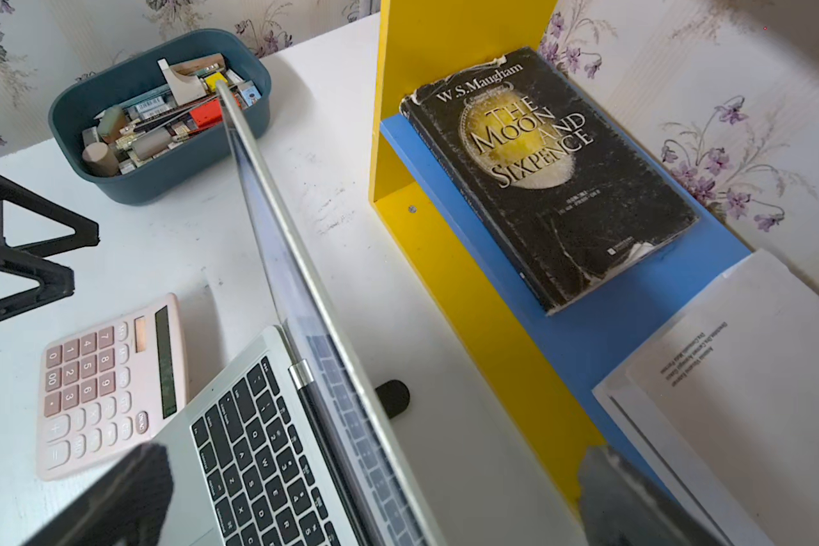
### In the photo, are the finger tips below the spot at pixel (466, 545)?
no

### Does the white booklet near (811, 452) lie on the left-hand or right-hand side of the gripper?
right

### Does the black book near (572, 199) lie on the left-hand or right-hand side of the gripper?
right

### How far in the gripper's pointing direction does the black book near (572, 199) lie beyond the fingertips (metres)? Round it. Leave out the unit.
0.26

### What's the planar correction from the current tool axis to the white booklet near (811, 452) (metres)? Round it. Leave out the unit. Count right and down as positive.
0.25, 0.13

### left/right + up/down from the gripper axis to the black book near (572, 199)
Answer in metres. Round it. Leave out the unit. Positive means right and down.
0.17, 0.05

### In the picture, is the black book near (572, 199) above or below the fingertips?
above

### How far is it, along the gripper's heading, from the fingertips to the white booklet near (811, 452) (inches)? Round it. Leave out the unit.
4

